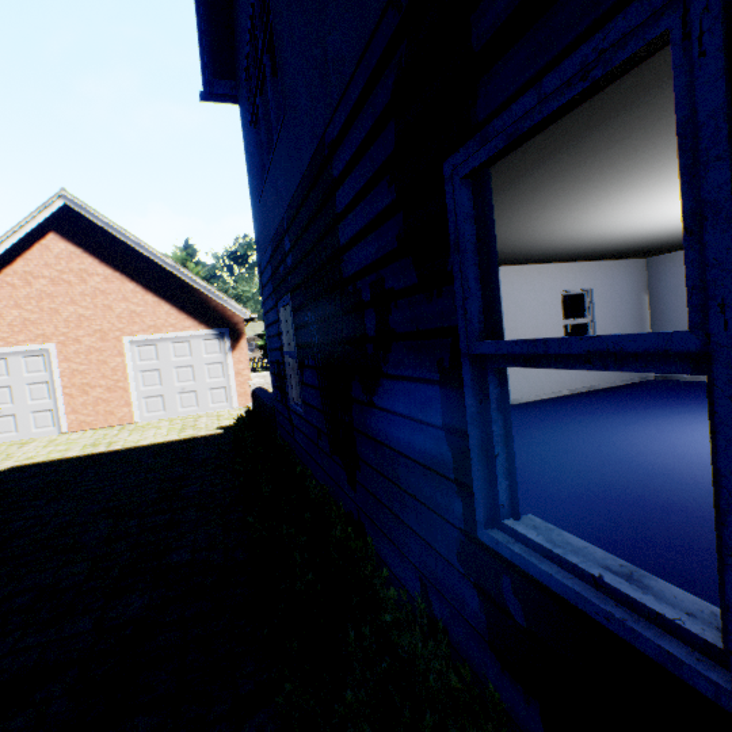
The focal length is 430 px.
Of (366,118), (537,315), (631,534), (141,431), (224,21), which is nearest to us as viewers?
(366,118)

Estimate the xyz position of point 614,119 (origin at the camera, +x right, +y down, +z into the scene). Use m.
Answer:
(1.74, -1.72, 3.03)

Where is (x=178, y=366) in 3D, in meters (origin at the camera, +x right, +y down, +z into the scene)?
(-6.78, 0.03, 15.69)

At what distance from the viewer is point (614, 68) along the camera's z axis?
105cm

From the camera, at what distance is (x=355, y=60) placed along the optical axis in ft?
8.41

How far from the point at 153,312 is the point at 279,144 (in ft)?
40.1

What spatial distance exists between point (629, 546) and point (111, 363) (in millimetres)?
15868

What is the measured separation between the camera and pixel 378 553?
3.31m

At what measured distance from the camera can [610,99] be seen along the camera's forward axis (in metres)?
2.73

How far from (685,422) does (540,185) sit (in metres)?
5.13

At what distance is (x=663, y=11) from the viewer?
92 centimetres

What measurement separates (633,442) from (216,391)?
13666 mm

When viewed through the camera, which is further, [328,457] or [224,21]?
[224,21]

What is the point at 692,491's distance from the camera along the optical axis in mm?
4383

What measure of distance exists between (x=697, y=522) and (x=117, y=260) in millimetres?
16736

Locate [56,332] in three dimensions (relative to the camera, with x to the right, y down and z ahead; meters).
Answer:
(-10.26, -1.09, 14.40)

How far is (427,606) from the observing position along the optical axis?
2538mm

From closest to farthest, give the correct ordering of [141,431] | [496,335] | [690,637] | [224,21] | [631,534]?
1. [690,637]
2. [496,335]
3. [631,534]
4. [224,21]
5. [141,431]

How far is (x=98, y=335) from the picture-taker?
14.8m

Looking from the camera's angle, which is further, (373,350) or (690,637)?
(373,350)

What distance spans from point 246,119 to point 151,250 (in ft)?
29.2

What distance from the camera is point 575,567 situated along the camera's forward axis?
1427mm

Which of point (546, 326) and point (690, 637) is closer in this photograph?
point (690, 637)
